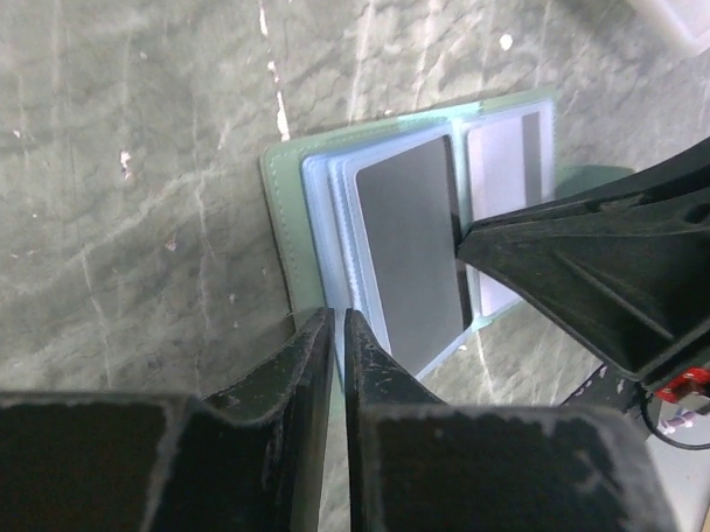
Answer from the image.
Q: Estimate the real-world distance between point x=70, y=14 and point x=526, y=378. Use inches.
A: 10.4 in.
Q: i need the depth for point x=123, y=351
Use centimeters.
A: 12.8 cm.
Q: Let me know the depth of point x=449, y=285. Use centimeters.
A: 19.2 cm.
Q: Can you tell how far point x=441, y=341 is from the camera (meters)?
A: 0.196 m.
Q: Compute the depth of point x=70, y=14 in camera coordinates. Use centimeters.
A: 10.6 cm.
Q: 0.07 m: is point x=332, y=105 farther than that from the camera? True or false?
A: True.
